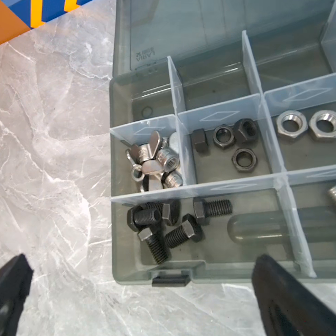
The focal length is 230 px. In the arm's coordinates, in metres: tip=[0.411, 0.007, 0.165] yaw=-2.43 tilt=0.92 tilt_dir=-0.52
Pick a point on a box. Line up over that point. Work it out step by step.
Box: pixel (118, 257)
Going straight down, the gripper lands at: (201, 247)
Gap right in the picture ≈ -0.068 m
Gap up in the picture ≈ -0.006 m
Picture right, in the arm's axes = (cos(yaw), sin(yaw)) = (cos(-2.43), sin(-2.43)) = (-0.757, -0.653)
Picture up, in the arm's axes = (-sin(yaw), cos(yaw)) = (0.653, -0.757)
Move = gap right × picture right + gap up × picture up = -0.068 × (-0.757, -0.653) + (-0.006) × (0.653, -0.757) = (0.048, 0.049) m
New position = tip + move = (0.411, 0.007) + (0.048, 0.049) = (0.459, 0.056) m
Length of the move = √(0.048² + 0.049²) = 0.069 m
Lined up to begin with (within 0.02 m)? 0.069 ≥ 0.02, so no
